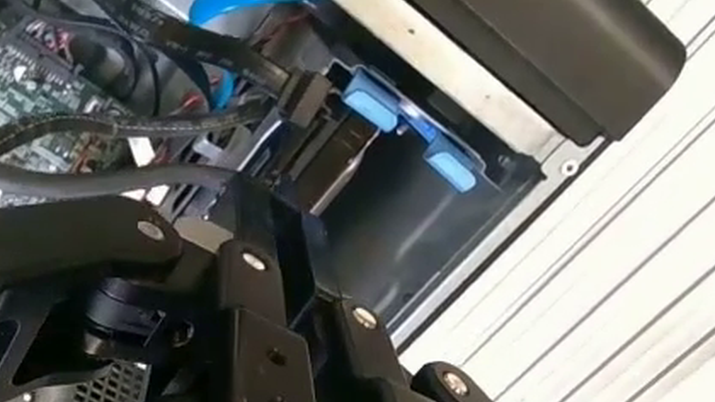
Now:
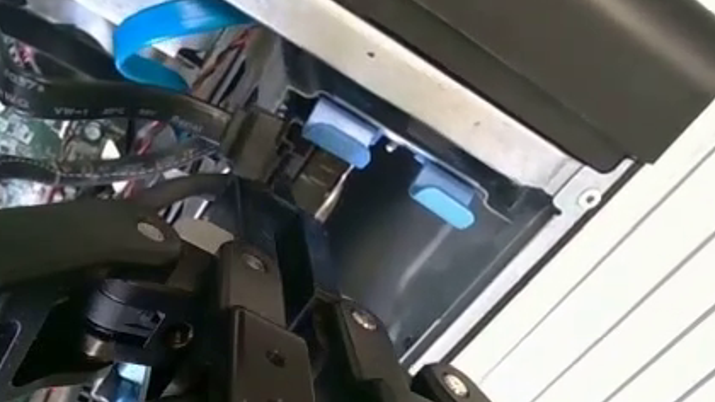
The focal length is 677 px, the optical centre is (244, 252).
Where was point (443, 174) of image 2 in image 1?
[451, 145]
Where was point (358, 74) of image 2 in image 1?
[399, 46]
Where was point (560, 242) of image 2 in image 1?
[544, 204]
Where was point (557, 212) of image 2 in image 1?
[543, 177]
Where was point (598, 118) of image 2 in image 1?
[581, 100]
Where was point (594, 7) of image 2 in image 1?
[583, 11]
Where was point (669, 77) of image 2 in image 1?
[636, 72]
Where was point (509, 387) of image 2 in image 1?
hidden
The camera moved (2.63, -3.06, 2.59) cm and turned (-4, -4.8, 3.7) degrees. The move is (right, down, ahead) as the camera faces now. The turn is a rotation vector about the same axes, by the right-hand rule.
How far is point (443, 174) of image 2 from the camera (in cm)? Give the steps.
Match in image 1: (451, 145)
Lens distortion: small
With the camera's turn undone = (451, 145) rotated by (4, 4.8, -3.7) degrees = (509, 76)
Parallax in y = 76 − 174 = -98 px
Pixels from centre = 76 − 252 = -176 px
Depth = (focal length × move down − pixels from centre × move ahead) ÷ parallax = (677 × (-3.06) − (-176) × 2.59) ÷ (-98) = (-2071.62 − (-455.84)) ÷ (-98) = -1615.78 ÷ (-98) = 16.5 cm
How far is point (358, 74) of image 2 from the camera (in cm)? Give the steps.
Match in image 1: (399, 46)
Lens distortion: small
With the camera's turn undone = (399, 46) rotated by (4, 4.8, -3.7) degrees = (449, -24)
Parallax in y = -24 − 74 = -98 px
Pixels from centre = -24 − 252 = -276 px
Depth = (focal length × move down − pixels from centre × move ahead) ÷ parallax = (677 × (-3.06) − (-276) × 2.59) ÷ (-98) = (-2071.62 − (-714.84)) ÷ (-98) = -1356.78 ÷ (-98) = 13.8 cm
